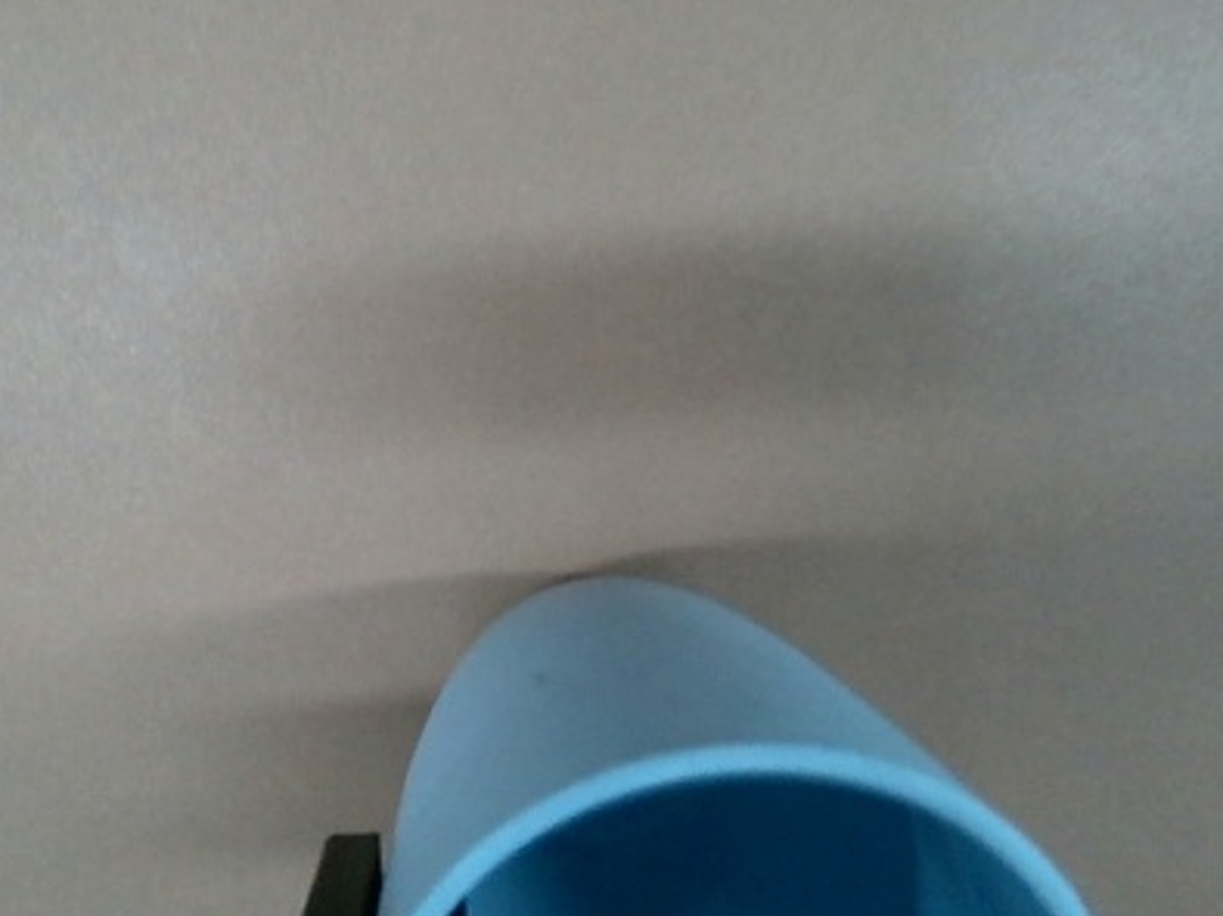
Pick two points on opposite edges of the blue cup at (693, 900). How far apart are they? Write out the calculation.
Actual span ≈ 7.0 cm
Edges: (382, 902), (1077, 899)
Span in pixels = √((1077 - 382)² + (902 - 899)²) = 695 px
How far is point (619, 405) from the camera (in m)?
0.21
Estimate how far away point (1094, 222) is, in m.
0.21
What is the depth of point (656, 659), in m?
0.16
